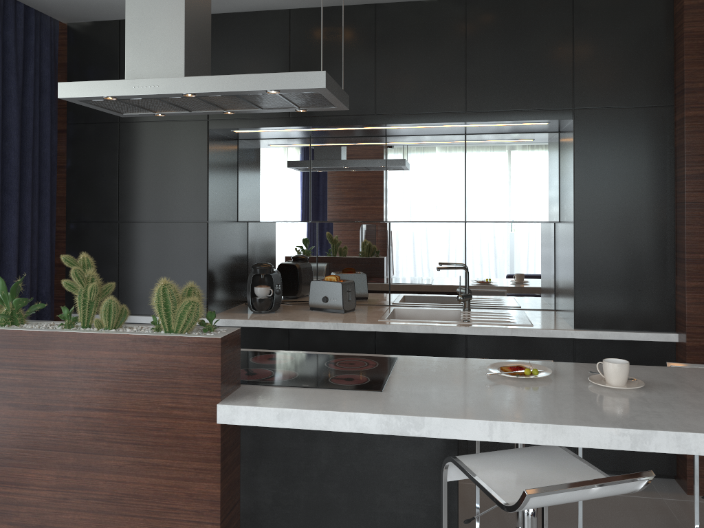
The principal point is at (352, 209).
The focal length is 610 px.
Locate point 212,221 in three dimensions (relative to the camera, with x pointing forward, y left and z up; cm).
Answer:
(363, 84, -7)

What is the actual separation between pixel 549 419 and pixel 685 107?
1.96 metres

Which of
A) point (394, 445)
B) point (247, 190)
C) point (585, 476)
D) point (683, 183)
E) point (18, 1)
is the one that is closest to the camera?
point (585, 476)

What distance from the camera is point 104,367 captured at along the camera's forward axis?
79.1 inches

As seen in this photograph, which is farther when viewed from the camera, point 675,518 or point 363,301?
point 363,301

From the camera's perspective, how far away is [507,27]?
327 cm

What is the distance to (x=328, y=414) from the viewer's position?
1.84 meters

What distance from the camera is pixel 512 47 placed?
327 cm

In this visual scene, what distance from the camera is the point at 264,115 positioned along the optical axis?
11.5ft

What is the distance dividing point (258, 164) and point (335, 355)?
1.80 meters

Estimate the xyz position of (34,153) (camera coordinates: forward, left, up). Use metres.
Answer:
(3.55, 1.86, 0.33)

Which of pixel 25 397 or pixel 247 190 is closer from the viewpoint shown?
pixel 25 397

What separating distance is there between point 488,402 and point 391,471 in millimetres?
405

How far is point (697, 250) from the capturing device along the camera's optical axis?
2.96m

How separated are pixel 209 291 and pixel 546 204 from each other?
6.86ft

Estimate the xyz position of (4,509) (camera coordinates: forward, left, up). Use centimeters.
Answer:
(207, 118, -102)

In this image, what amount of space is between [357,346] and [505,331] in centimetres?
81

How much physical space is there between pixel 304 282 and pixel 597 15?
2415mm

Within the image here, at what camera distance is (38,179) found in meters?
3.57

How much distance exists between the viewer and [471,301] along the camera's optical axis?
12.9ft

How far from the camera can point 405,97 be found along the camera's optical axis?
3.37m

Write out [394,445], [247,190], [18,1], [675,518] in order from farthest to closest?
[247,190]
[18,1]
[675,518]
[394,445]

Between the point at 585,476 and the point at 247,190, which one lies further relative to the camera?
the point at 247,190
